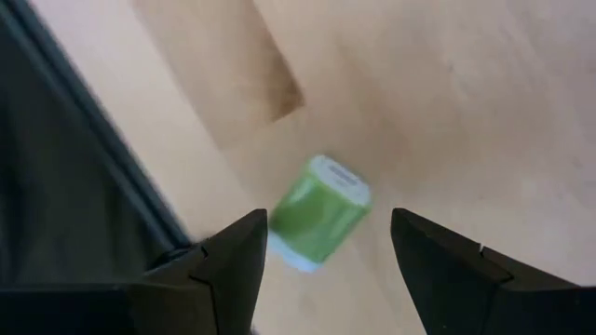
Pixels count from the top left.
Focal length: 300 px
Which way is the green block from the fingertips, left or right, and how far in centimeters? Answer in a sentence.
Lining my fingers up with the green block takes a sideways move of 0.2 cm to the left.

